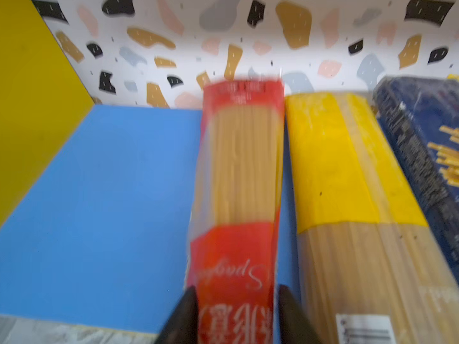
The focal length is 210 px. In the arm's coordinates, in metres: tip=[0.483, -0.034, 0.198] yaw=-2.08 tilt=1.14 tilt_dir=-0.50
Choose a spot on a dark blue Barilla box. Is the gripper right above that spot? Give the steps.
Dark blue Barilla box: at (455, 188)
Spot straight below the gripper: (239, 301)
Error right in the picture ≈ 0.142 m
Error up in the picture ≈ 0.061 m
Picture right, in the arm's axes = (cos(yaw), sin(yaw)) = (cos(-2.08), sin(-2.08)) = (-0.487, -0.873)
Picture up, in the arm's axes = (-sin(yaw), cos(yaw)) = (0.873, -0.487)
Move = error right × picture right + error up × picture up = 0.142 × (-0.487, -0.873) + 0.061 × (0.873, -0.487) = (-0.016, -0.154) m
New position = tip + move = (0.483, -0.034) + (-0.016, -0.154) = (0.467, -0.188) m
Distance to move = √((-0.016)² + (-0.154)²) = 0.155 m
Lined up (within 0.02 m)? 0.155 ≥ 0.02, so no
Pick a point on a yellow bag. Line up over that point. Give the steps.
Yellow bag: at (336, 182)
Spot straight below the gripper: (239, 301)
Error right in the picture ≈ 0.068 m
Error up in the picture ≈ 0.070 m
Picture right, in the arm's axes = (cos(yaw), sin(yaw)) = (cos(-2.08), sin(-2.08)) = (-0.487, -0.873)
Picture up, in the arm's axes = (-sin(yaw), cos(yaw)) = (0.873, -0.487)
Move = error right × picture right + error up × picture up = 0.068 × (-0.487, -0.873) + 0.070 × (0.873, -0.487) = (0.028, -0.093) m
New position = tip + move = (0.483, -0.034) + (0.028, -0.093) = (0.511, -0.127) m
Distance to move = √(0.028² + (-0.093)²) = 0.097 m
Lined up before the move (within 0.02 m)? 0.097 ≥ 0.02, so no
